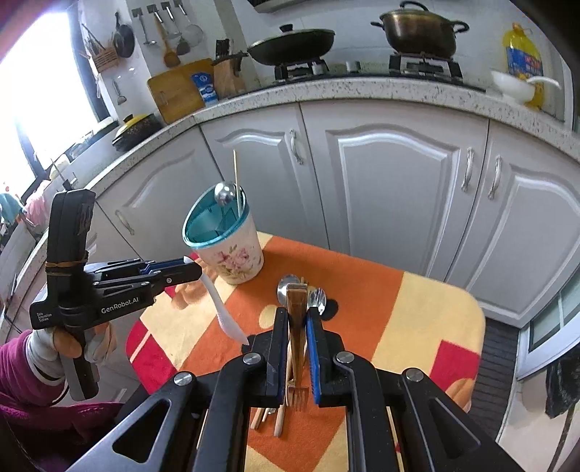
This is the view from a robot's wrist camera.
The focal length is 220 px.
<question>What's the camera's distance to the bronze fork near <297, 326>, in cm? Roughly is fine.</question>
<answer>around 12 cm</answer>
<question>From where the camera stands, is the spot at <481, 258> or the spot at <473, 177> closer?</question>
<answer>the spot at <473, 177></answer>
<question>Can you tell me which is farther away, the spot at <374, 141> or the spot at <184, 150>?</question>
<answer>the spot at <184, 150></answer>
<question>What's the camera-distance offset of the spot at <287, 187> beyond the spot at <110, 319>, in cm? Roughly is fine.</question>
<answer>around 61 cm</answer>
<question>Based on this photo, what's the distance between the spot at <266, 313> and the bronze fork near <297, 326>, in cm? Roughly is fine.</question>
<answer>around 23 cm</answer>
<question>Estimate how far from the lens the spot at <266, 313> is. Give it in cm. Roughly is fine.</question>
<answer>around 34 cm</answer>
<question>What is the distance between the spot at <110, 319> and the spot at <374, 141>, measured point to point, in cm? Roughly is fine.</question>
<answer>around 55 cm</answer>
